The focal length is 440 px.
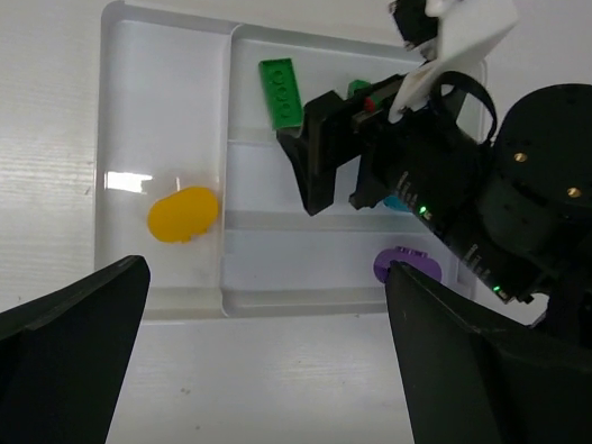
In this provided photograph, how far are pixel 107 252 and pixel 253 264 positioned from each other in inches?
5.38

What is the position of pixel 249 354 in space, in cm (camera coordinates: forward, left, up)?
(44.5, 4.7, -13.4)

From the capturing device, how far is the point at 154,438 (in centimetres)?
42.4

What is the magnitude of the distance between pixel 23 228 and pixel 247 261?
0.20m

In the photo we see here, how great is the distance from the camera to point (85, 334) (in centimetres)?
10.3

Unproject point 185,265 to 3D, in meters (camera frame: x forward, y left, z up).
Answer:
(0.418, 0.105, -0.042)

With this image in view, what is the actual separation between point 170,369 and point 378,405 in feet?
0.76

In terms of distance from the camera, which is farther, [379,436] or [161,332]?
[379,436]

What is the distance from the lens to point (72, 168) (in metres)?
0.38

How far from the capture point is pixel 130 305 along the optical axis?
0.13m

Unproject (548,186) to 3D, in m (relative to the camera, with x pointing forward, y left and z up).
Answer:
(0.184, -0.104, 0.015)

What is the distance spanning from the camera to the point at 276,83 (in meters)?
0.42

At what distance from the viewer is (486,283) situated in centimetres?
25.0

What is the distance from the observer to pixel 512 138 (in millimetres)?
195

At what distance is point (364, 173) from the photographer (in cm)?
29.3

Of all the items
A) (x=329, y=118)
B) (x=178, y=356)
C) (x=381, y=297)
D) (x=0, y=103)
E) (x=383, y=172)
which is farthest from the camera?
(x=381, y=297)

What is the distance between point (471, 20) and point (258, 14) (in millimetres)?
265

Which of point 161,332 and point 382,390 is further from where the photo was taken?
point 382,390

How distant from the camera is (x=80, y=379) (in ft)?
0.33

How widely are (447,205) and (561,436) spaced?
201mm

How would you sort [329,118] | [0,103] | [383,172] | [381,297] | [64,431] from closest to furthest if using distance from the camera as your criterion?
[64,431], [329,118], [383,172], [0,103], [381,297]

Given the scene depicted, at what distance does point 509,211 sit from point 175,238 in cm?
27.7

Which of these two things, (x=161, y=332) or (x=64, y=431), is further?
(x=161, y=332)
